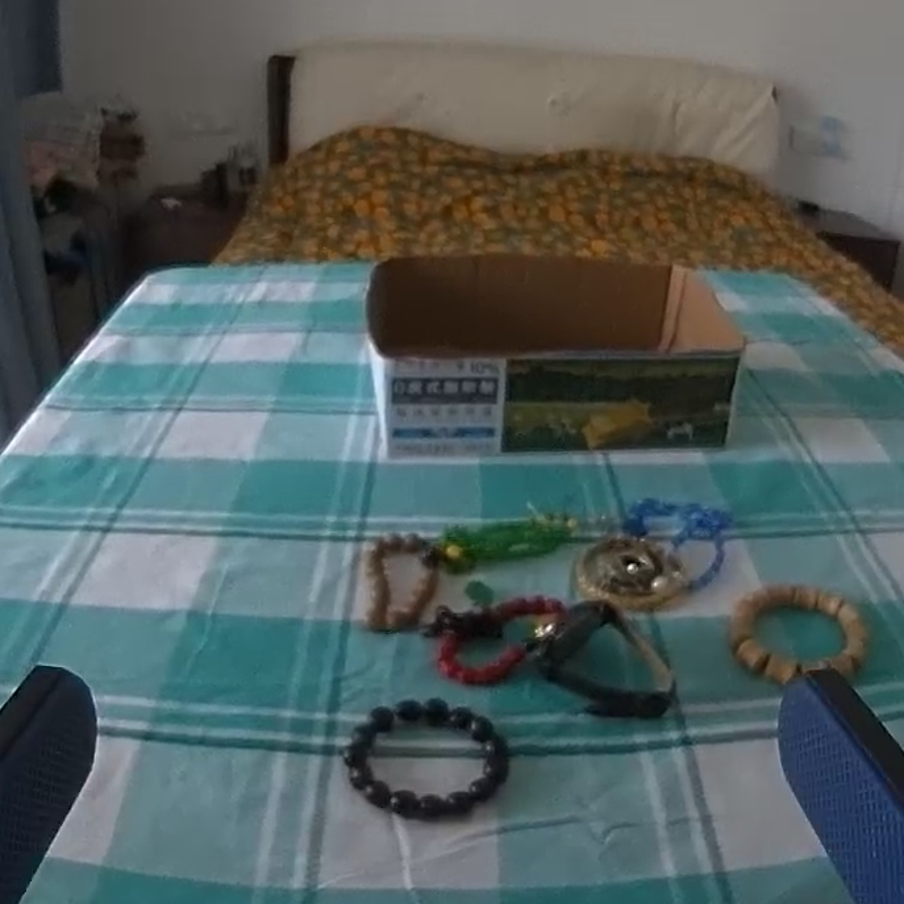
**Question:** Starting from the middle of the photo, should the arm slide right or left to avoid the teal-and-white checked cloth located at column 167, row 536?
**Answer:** Right.

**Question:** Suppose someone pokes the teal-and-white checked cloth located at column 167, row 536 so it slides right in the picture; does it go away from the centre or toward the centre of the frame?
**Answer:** Toward the centre.

